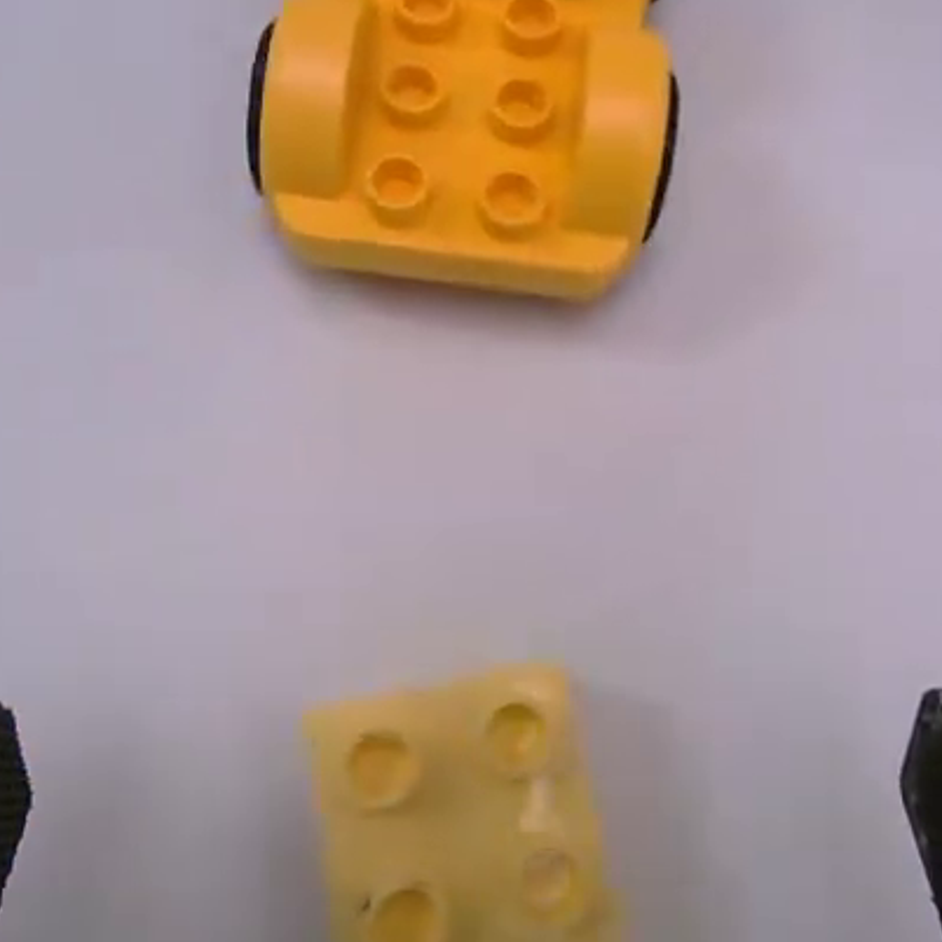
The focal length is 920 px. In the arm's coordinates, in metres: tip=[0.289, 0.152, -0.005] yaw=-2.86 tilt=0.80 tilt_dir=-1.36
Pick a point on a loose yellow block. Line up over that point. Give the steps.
Loose yellow block: pixel (465, 826)
Spot straight below the gripper: (454, 747)
Gap right in the picture ≈ 0.001 m
Gap up in the picture ≈ -0.009 m
Picture right, in the arm's axes = (cos(yaw), sin(yaw)) = (cos(-2.86), sin(-2.86)) = (-0.961, -0.278)
Picture up, in the arm's axes = (-sin(yaw), cos(yaw)) = (0.278, -0.961)
Move = gap right · picture right + gap up · picture up = 0.001 · (-0.961, -0.278) + (-0.009) · (0.278, -0.961) = (-0.003, 0.008) m
New position = tip + move = (0.289, 0.152) + (-0.003, 0.008) = (0.286, 0.160) m
Distance to move = √((-0.003)² + 0.008²) = 0.009 m
Lined up already (within 0.02 m)? 0.009 < 0.02, so yes
